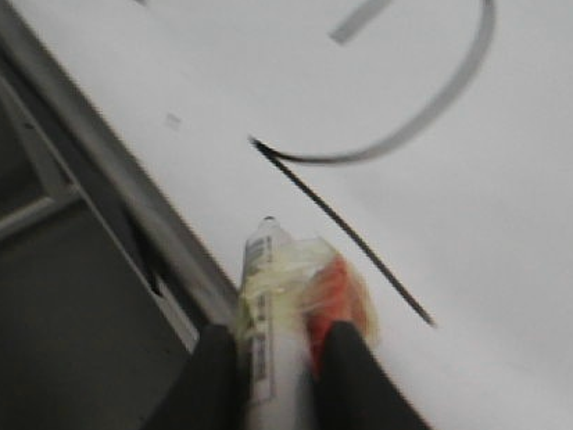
- what is distance of point 454,111 to the camera
In cm, please.
- 23.5 cm
- From where the camera is, is point 569,391 the more distant one compared to point 229,86? (yes/no)
- no
- Could you estimate how far the black-tipped marker at 276,401 is from the camera? In cm, please.
- 9.6 cm
